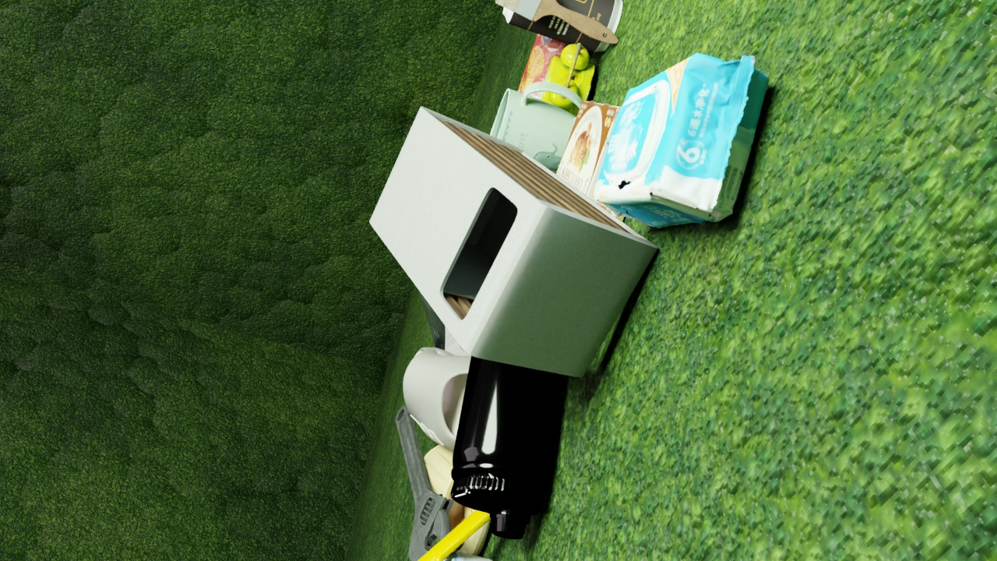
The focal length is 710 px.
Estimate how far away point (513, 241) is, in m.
0.531
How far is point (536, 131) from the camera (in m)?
0.771
